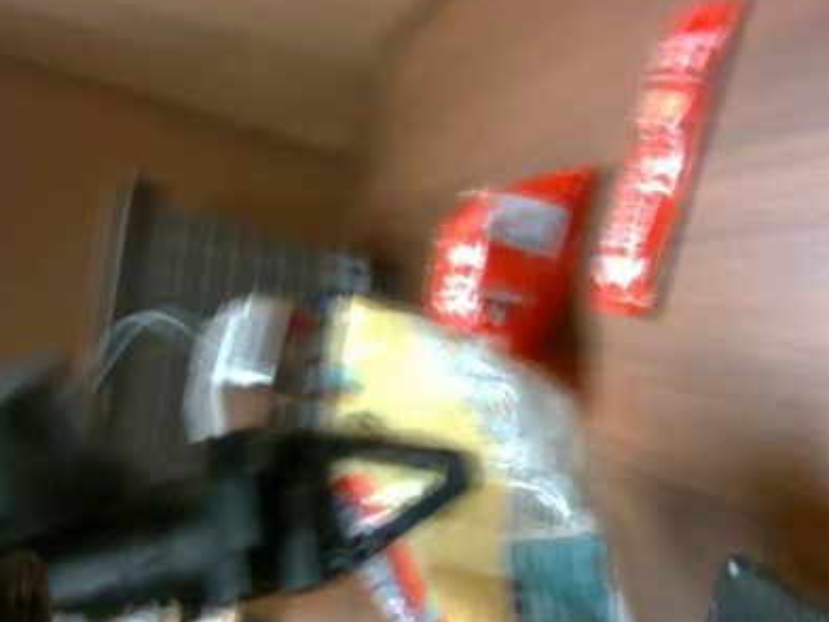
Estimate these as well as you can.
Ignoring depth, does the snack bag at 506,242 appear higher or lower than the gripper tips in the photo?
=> higher
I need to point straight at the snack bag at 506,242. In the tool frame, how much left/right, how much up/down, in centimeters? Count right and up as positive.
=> [7.3, -5.0]
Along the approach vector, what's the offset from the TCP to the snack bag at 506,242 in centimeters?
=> 32.5
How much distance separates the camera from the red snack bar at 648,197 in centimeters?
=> 34.5
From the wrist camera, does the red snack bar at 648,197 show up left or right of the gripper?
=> right
